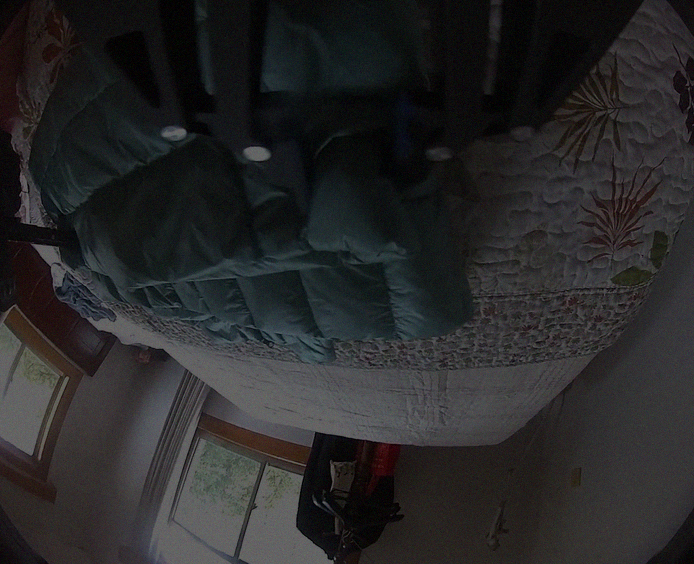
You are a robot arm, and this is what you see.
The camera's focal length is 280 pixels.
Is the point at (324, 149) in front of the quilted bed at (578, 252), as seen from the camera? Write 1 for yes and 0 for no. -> 1
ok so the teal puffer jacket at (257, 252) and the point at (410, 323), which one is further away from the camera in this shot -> The point at (410, 323).
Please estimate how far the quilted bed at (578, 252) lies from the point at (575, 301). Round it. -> About 3 in.
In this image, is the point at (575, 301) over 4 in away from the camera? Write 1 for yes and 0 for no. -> 1
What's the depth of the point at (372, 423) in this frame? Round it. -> About 27 in.
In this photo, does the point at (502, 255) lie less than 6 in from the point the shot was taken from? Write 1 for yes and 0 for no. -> 0
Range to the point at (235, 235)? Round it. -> About 5 in.
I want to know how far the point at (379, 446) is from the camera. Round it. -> About 52 in.
